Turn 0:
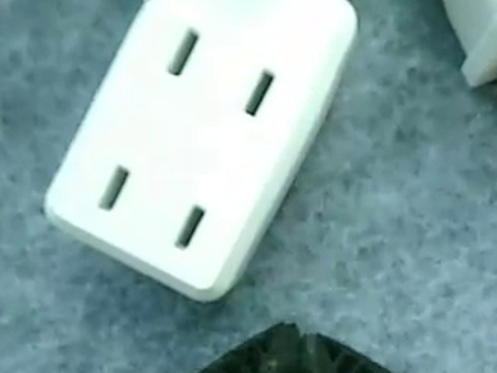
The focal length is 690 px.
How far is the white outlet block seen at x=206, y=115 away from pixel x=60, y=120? Roughly 1.4 inches in a straight line.
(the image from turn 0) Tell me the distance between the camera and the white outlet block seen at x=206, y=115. I'd say 4.1 inches.
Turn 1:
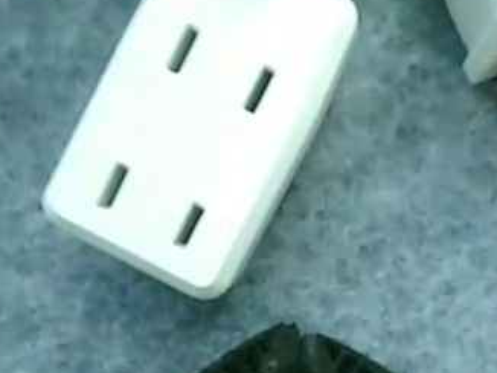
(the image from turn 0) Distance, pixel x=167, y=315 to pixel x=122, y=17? Straight line: 2.0 inches.
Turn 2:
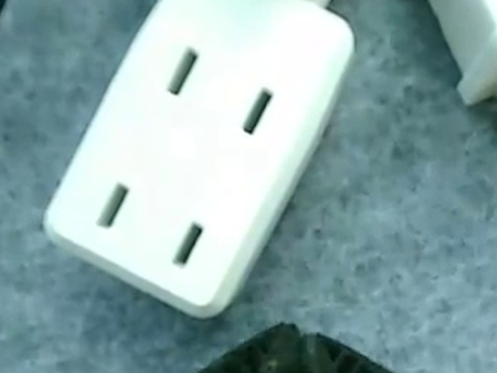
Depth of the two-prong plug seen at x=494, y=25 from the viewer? Estimated at 4.0 inches.
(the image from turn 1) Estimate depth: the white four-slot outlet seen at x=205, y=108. The white four-slot outlet seen at x=205, y=108 sits about 4.1 inches away.
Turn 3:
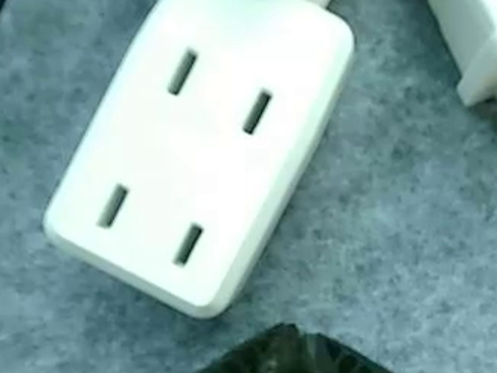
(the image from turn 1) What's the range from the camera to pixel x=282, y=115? 4.0 inches from the camera.
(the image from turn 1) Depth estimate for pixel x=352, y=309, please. About 4.7 inches from the camera.
